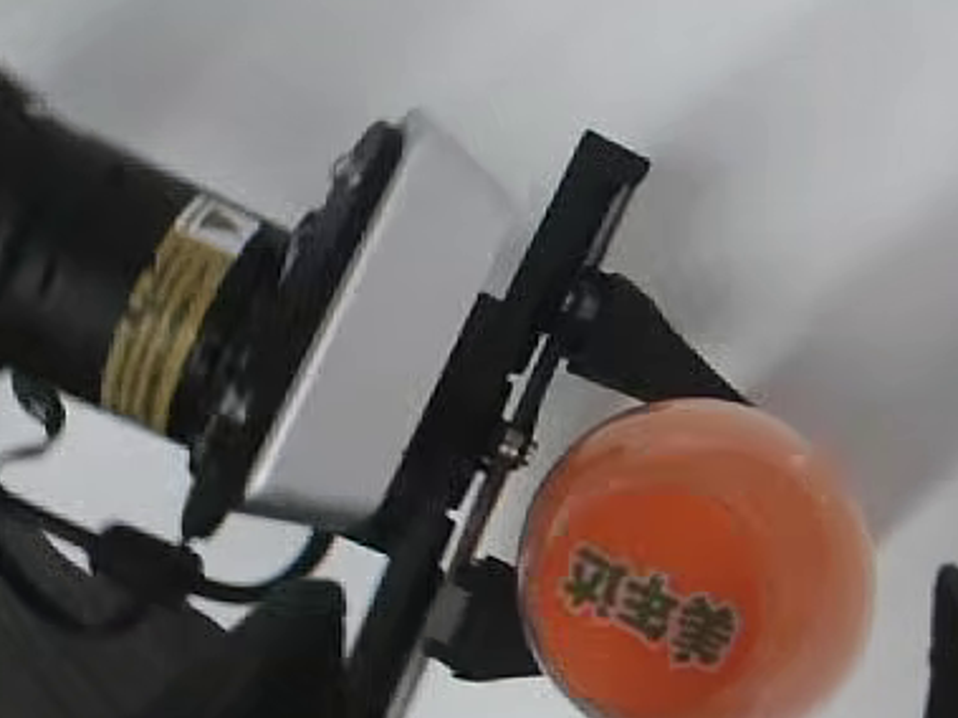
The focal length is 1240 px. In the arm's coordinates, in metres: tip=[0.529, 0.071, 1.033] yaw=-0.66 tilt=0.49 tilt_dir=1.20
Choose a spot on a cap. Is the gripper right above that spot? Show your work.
Cap: pixel (698, 577)
Going straight down, the gripper lands at: (676, 628)
Error right in the image ≈ 0.003 m
Error up in the image ≈ 0.006 m
Image right, in the arm's axes = (cos(yaw), sin(yaw)) = (cos(-0.66), sin(-0.66)) = (0.790, -0.613)
Image up, in the arm's axes = (-sin(yaw), cos(yaw)) = (0.613, 0.790)
Move = error right × image right + error up × image up = 0.003 × (0.790, -0.613) + 0.006 × (0.613, 0.790) = (0.006, 0.003) m
Target = tip + move = (0.529, 0.071) + (0.006, 0.003) = (0.535, 0.074) m
Length of the move = √(0.006² + 0.003²) = 0.007 m
Lined up (within 0.02 m)? 0.007 < 0.02, so yes
